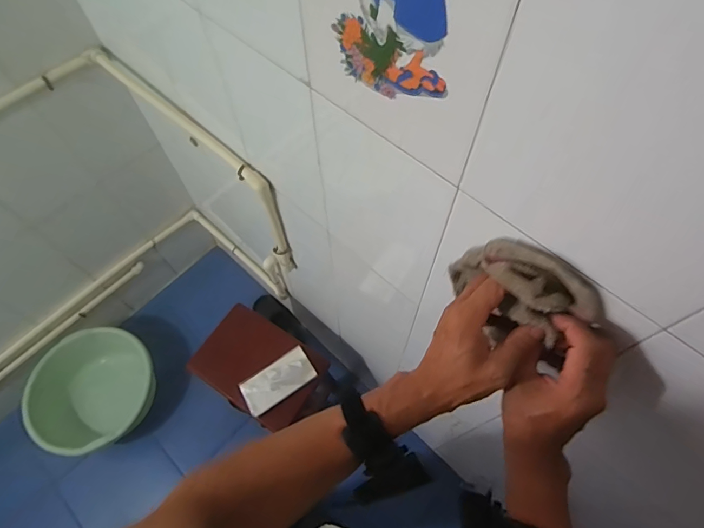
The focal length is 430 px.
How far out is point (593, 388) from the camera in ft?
1.152

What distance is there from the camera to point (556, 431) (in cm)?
36.7

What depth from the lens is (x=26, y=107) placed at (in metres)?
0.923

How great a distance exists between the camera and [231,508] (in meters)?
0.355

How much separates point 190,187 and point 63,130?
16.79 inches

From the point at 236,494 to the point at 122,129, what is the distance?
1.064 m

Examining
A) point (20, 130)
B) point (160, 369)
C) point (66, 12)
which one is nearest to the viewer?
point (20, 130)

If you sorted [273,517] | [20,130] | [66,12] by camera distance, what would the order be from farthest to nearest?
[66,12] > [20,130] > [273,517]

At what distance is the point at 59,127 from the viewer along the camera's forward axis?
1003 mm

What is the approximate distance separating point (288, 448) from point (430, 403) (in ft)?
0.436

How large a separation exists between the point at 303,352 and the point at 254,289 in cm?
76.3

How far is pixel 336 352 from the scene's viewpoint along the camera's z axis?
1471 mm

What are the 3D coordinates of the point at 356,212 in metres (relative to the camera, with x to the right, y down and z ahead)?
(0.011, -0.136, 1.138)

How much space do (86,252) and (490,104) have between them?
128.8cm

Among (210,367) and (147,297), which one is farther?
(147,297)

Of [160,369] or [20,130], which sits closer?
[20,130]

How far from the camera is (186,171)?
4.476 ft

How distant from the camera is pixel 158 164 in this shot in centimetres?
127.8

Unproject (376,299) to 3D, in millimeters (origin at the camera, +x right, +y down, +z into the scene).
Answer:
(70, 100, 1208)

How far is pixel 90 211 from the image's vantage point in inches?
48.20

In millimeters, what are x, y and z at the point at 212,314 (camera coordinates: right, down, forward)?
(-590, 214, 1808)

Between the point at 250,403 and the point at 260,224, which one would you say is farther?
the point at 260,224

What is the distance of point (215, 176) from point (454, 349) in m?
1.257
